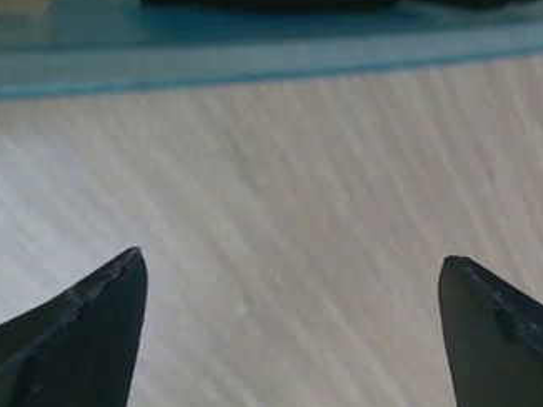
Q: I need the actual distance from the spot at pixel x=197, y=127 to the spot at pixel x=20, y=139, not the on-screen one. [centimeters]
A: My estimate is 7.7 centimeters.
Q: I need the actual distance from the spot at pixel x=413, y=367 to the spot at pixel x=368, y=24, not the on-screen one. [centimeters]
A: My estimate is 25.0 centimeters.
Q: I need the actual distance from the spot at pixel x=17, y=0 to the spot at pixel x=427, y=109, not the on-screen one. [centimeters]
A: My estimate is 22.7 centimeters.
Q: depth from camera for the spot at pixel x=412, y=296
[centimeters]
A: The depth is 40.0 centimeters.
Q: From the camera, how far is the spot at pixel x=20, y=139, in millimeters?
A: Estimated at 276 millimeters.
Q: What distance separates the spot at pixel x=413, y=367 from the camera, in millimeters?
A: Depth: 420 millimeters.
